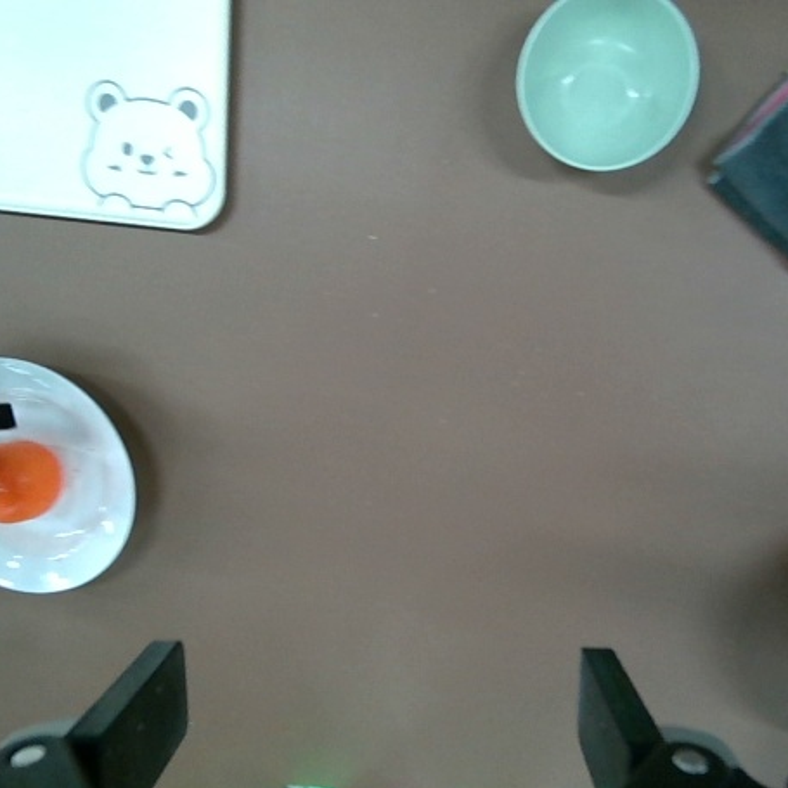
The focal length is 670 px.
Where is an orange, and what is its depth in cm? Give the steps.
Location: (14, 480)
Edge pixels: (6, 444), (22, 520)
Span in the image = √((22 - 6)² + (520 - 444)²) = 78 px
Actual span ≈ 6.9 cm
Distance from the camera = focal length × actual span / span in the image = 670 × 6.9 / 78 = 59.3 cm
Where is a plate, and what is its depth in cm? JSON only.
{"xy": [52, 553], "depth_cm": 63.4}
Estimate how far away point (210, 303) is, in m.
0.578
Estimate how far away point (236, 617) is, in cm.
64.8
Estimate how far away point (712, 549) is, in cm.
57.7
